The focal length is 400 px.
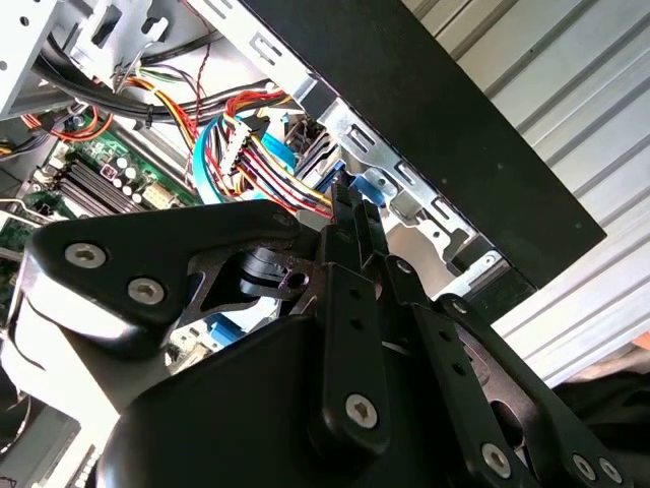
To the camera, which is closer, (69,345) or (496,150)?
(69,345)

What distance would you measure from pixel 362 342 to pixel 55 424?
1.383ft

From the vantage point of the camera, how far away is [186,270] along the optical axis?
81 millimetres

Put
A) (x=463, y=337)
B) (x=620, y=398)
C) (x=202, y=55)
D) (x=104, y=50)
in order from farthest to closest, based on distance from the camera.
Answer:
(x=620, y=398)
(x=202, y=55)
(x=104, y=50)
(x=463, y=337)

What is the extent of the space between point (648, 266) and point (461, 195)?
1.072ft

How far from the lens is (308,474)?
0.059 m

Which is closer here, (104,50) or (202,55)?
(104,50)

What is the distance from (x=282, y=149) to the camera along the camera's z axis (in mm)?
224

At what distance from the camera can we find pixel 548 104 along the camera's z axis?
0.311m

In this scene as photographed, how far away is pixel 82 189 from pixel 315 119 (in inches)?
10.34

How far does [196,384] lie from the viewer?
6.3 cm

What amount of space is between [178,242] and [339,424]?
1.98 inches

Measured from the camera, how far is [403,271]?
124 millimetres

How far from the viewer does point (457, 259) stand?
7.06 inches

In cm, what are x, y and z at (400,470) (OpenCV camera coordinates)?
(1.3, 3.7, 6.5)

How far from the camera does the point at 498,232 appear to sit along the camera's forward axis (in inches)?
6.57

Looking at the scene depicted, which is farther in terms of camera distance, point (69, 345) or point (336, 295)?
point (336, 295)

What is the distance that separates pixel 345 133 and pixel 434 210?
50mm

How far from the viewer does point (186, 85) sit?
30.5 cm

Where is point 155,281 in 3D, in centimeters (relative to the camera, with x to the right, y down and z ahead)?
(-3.1, 0.7, 7.5)

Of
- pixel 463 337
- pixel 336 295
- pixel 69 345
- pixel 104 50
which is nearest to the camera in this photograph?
pixel 69 345

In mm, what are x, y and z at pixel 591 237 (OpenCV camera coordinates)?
(112, -2, 167)

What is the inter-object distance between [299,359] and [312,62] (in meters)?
0.107
